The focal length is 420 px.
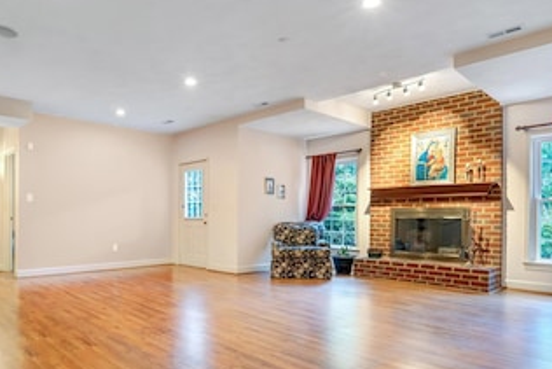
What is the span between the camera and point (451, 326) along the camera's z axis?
144 inches

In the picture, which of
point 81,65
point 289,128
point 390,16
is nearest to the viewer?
point 390,16

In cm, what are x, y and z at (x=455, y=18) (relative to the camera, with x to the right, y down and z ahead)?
(141, -132, 373)

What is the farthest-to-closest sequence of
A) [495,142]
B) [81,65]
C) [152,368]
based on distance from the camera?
[495,142], [81,65], [152,368]

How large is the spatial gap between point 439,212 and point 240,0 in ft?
14.1

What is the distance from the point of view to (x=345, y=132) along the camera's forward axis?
745 centimetres

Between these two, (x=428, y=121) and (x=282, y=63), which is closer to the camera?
(x=282, y=63)

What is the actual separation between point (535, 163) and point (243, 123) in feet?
13.0

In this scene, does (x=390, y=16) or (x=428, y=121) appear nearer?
(x=390, y=16)

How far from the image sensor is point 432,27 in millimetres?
3877

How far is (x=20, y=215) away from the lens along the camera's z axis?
5.82 m

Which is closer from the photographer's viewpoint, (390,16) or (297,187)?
(390,16)

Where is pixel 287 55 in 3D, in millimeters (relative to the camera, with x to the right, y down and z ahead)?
(73, -1279, 4436)

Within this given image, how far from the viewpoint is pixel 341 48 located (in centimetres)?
429

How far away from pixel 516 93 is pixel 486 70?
3.61 feet

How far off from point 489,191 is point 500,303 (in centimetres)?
165

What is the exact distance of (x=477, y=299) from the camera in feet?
16.1

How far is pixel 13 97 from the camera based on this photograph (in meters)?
5.33

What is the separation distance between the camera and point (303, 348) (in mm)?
2904

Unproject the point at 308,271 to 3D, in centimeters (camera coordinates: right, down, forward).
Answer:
(44, 136, 637)

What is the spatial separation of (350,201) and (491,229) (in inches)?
87.4

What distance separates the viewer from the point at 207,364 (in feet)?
8.28

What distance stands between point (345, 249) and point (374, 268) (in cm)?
88
